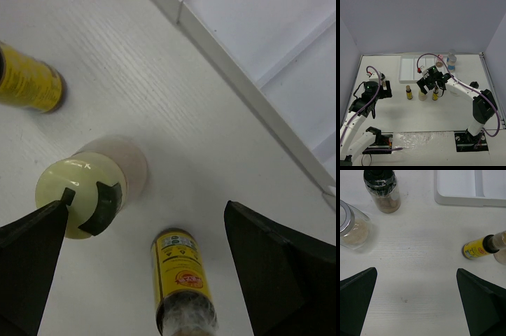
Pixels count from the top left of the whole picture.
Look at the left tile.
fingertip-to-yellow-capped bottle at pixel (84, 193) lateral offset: Left by 3.0 centimetres
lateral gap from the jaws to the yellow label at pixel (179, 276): Right by 2.4 centimetres
